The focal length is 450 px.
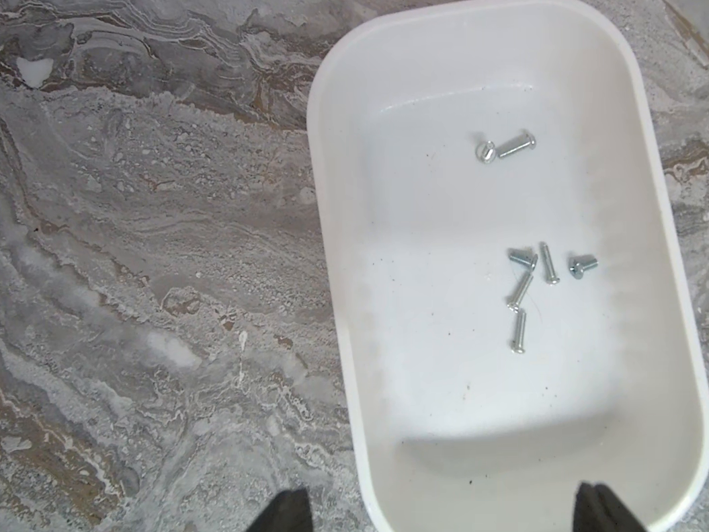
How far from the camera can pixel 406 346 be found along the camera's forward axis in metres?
0.260

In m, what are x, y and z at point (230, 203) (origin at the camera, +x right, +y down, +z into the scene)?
(-0.069, -0.035, 0.284)

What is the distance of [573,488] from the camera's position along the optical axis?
0.227 m

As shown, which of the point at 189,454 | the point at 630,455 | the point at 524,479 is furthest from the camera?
the point at 189,454

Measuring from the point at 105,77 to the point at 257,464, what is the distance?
23.1cm

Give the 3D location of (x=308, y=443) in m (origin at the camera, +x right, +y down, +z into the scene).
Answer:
(-0.022, 0.093, 0.269)

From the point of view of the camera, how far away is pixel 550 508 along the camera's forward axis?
0.217m

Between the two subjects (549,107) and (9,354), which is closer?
(549,107)

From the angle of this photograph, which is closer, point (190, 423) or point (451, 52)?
point (451, 52)

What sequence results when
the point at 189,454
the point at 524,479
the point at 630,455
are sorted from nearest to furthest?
the point at 630,455, the point at 524,479, the point at 189,454

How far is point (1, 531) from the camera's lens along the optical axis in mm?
293

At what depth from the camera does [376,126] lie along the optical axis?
270mm

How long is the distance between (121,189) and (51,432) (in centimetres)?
13.2

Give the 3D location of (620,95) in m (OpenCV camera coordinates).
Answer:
(0.132, -0.080, 0.201)

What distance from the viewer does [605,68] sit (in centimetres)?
20.7

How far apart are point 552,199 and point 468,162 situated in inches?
2.15

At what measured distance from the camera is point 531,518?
21.4 cm

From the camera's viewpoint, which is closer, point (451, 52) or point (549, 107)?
point (451, 52)

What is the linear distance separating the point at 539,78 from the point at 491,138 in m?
0.044

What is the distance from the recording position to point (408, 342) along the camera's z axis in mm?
260

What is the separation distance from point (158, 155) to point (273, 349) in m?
0.127

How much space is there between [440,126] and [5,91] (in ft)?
0.844

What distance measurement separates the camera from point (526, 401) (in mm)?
248
